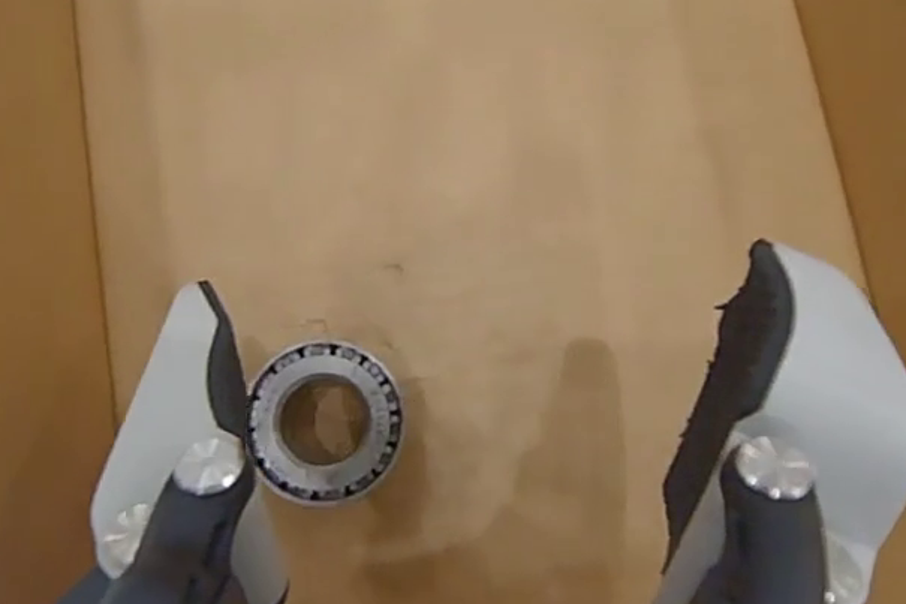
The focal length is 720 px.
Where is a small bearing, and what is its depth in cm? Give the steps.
Pixel: (315, 363)
Endpoints: (325, 340), (325, 502)
Size in the image = 502 - 340 = 162 px
True size ≈ 3.7 cm
Distance from the camera = focal length × true size / size in the image = 720 × 3.7 / 162 = 16.4 cm
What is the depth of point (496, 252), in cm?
18.4
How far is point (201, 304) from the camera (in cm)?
10.9
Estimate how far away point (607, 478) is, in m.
0.18
